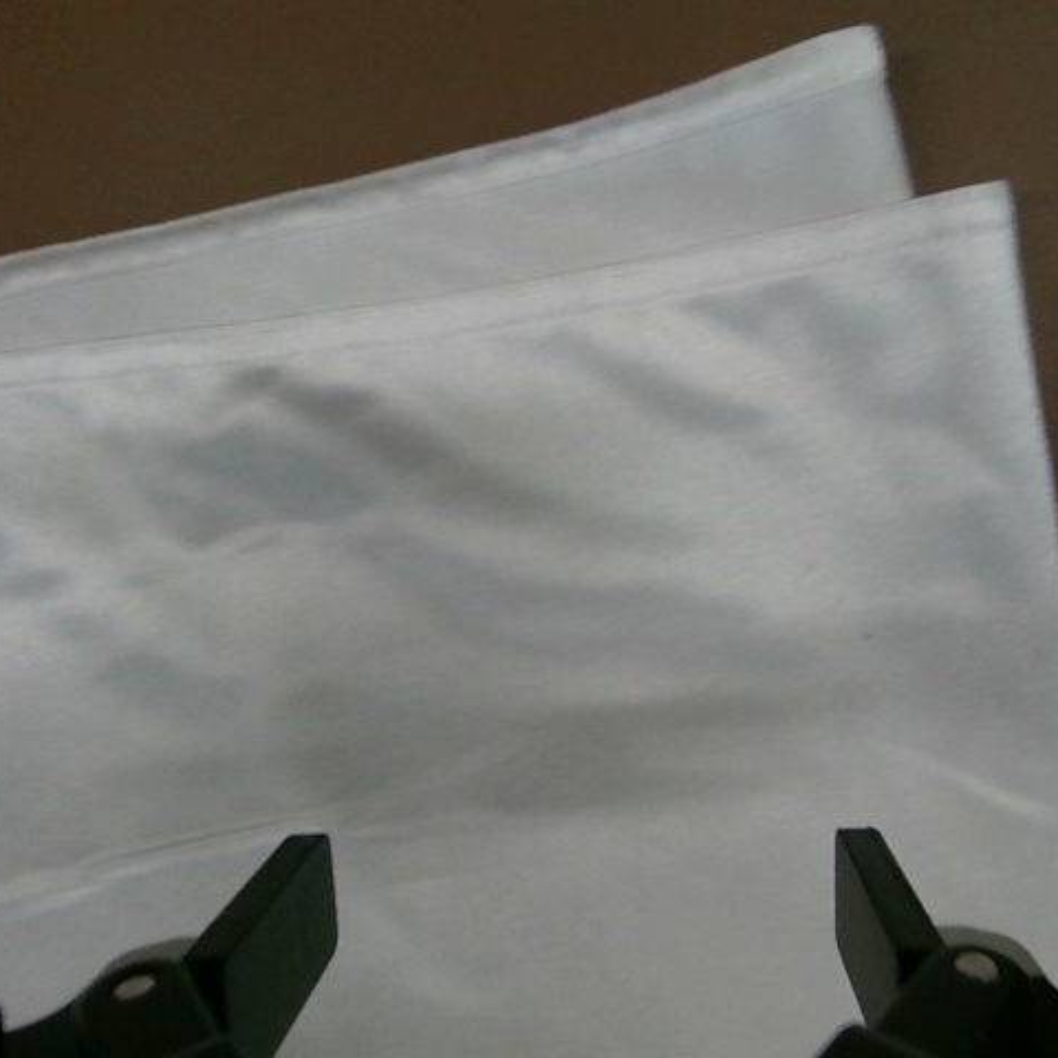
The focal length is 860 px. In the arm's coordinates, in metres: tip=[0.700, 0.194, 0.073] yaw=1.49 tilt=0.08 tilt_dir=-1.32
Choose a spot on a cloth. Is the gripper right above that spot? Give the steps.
Cloth: at (578, 594)
Spot straight below the gripper: (623, 710)
Error right in the picture ≈ -0.012 m
Error up in the picture ≈ 0.033 m
Picture right, in the arm's axes = (cos(yaw), sin(yaw)) = (cos(1.49), sin(1.49)) = (0.081, 0.997)
Picture up, in the arm's axes = (-sin(yaw), cos(yaw)) = (-0.997, 0.081)
Move = error right × picture right + error up × picture up = -0.012 × (0.081, 0.997) + 0.033 × (-0.997, 0.081) = (-0.034, -0.009) m
New position = tip + move = (0.700, 0.194) + (-0.034, -0.009) = (0.666, 0.185) m
Length of the move = √((-0.034)² + (-0.009)²) = 0.035 m
Lined up (within 0.02 m)? 0.035 ≥ 0.02, so no
